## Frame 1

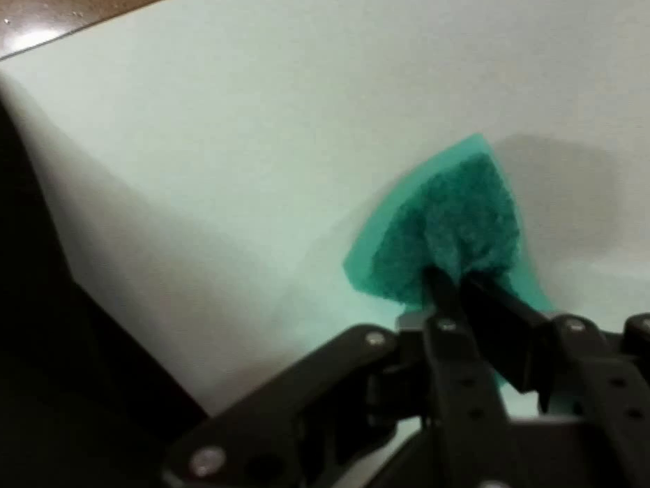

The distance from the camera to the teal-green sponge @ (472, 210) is 15.6 cm.
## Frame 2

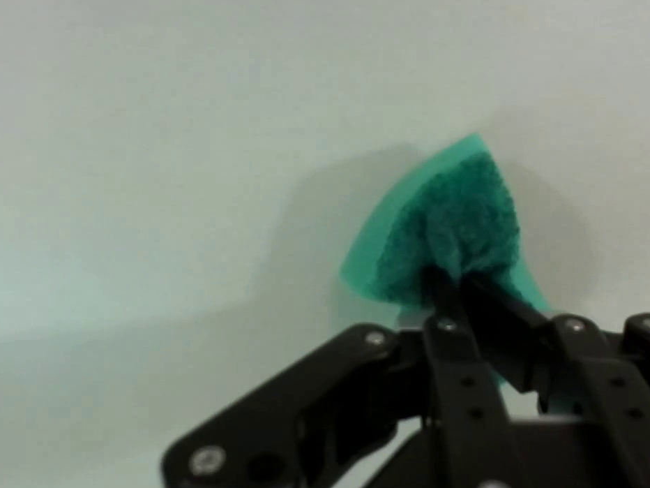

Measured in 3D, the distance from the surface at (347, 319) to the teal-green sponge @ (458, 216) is 5.4 cm.
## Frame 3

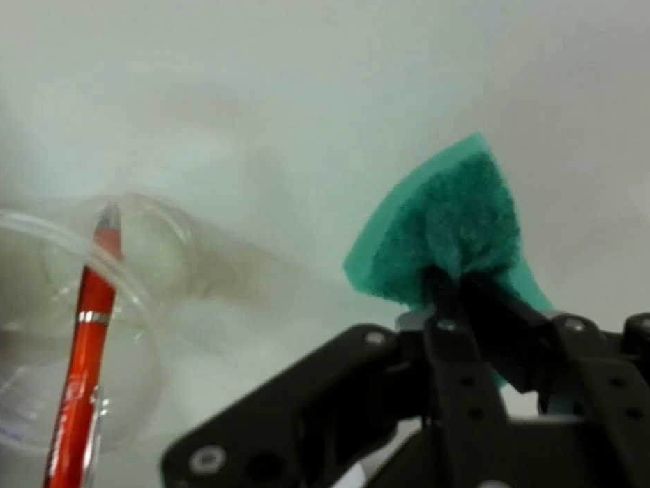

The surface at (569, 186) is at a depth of 20.3 cm.
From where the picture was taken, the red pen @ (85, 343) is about 17.9 cm away.
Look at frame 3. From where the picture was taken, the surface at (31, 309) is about 24.3 cm away.
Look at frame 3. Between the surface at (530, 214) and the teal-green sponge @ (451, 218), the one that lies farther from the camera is the surface at (530, 214).
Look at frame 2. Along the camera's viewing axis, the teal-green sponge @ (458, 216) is 16.2 cm out.
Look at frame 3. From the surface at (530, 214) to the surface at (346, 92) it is 9.1 cm.
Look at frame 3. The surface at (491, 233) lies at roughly 16.2 cm from the camera.
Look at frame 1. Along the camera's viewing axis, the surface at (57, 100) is 19.0 cm out.
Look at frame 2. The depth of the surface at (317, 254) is 17.7 cm.
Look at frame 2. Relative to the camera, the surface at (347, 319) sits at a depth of 18.3 cm.
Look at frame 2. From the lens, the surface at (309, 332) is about 18.4 cm away.
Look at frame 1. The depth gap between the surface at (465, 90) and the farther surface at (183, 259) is 3.7 cm.
